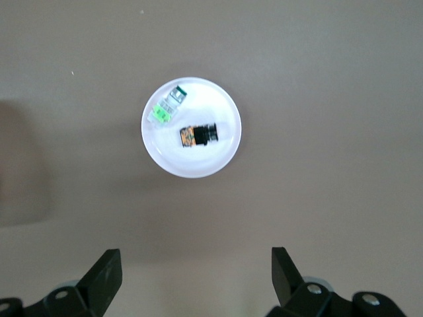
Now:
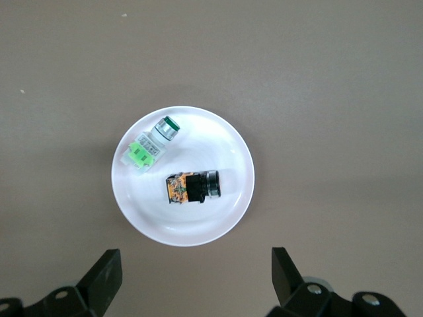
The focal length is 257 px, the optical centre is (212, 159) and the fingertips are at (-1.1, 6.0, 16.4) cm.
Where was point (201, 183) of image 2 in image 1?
[204, 132]
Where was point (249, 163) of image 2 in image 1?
[237, 117]
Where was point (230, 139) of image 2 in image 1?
[224, 100]
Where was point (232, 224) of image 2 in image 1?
[226, 160]
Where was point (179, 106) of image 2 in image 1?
[185, 78]
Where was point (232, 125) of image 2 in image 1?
[224, 90]
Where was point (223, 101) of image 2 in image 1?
[217, 72]
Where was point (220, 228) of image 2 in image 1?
[218, 163]
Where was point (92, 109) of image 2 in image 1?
[123, 84]
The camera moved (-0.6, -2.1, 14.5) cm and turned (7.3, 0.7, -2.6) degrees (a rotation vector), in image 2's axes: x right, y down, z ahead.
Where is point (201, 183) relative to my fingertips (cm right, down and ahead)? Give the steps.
Match in image 1: (204, 132)
Lens distortion: small
Corrected for the turn = (204, 132) rotated by (-7.3, -0.7, 2.6) degrees = (201, 164)
Shift in y = 164 - 183 = -19 px
Pixels from centre = 164 - 159 = 5 px
Depth = (focal length * move down - pixels from centre * move ahead) / shift = (257 * (-2.1) - 5 * 14.5) / (-19) = (-539.7 - 72.5) / (-19) = -612.2 / (-19) = 32.2 cm
Right of the camera = (x - centre x) * depth / focal length = (201 - 212) * 32.2 / 257 = -1.4 cm
Down from the camera = (y - centre y) * depth / focal length = (183 - 159) * 32.2 / 257 = 3.0 cm
From the fingertips = (right, down, depth) - fingertips = (-1.4, 3.0, 32.2) - (-1.1, 6.0, 16.4) = (-0.3, -3.0, 15.8) cm
Between the fingers? no
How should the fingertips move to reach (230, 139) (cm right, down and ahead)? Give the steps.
Match in image 1: (224, 100)
Lens distortion: small
Corrected for the turn = (224, 100) rotated by (-7.3, -0.7, 2.6) degrees = (223, 134)
Shift in x = 223 - 230 = -7 px, too small to triangulate
Depth by eye: about 33.1 cm
Right of the camera = (x - centre x) * depth / focal length = (230 - 212) * 33.1 / 257 = 2.3 cm
Down from the camera = (y - centre y) * depth / focal length = (139 - 159) * 33.1 / 257 = -2.6 cm
From the fingertips = (right, down, depth) - fingertips = (2.3, -2.6, 33.1) - (-1.1, 6.0, 16.4) = (3.4, -8.6, 16.7) cm
Between the fingers? no
